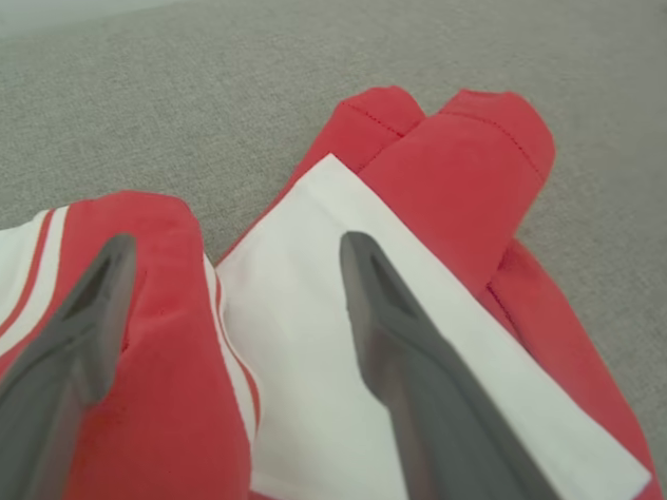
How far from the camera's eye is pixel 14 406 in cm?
6.2

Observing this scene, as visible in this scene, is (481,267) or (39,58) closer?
(481,267)

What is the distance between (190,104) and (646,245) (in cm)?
22.4

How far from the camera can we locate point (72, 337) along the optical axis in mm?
74

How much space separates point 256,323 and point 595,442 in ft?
0.34

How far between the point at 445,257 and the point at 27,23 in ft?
1.41

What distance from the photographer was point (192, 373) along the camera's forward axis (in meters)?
0.12

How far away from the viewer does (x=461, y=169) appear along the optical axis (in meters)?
0.20

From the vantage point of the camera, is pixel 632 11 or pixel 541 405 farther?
pixel 632 11

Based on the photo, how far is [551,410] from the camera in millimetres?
164

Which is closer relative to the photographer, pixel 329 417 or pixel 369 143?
pixel 329 417

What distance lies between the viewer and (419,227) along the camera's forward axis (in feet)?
0.62

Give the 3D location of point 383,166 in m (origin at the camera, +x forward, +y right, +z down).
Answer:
(0.206, 0.019, -0.033)

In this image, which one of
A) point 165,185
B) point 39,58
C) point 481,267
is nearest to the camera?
point 481,267

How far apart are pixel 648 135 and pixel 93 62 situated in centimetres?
30.8

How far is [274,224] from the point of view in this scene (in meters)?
0.19

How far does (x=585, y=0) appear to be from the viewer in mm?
391

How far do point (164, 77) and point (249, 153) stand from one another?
7.5cm

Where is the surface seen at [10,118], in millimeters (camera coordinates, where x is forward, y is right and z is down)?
(224, -158, -65)

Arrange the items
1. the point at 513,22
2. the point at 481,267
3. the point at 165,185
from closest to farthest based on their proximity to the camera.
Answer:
the point at 481,267 < the point at 165,185 < the point at 513,22

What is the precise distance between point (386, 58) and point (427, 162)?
0.12 metres

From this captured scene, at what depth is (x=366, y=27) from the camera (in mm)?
320

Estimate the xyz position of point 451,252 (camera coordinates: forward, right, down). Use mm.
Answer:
(187, 40, 1)
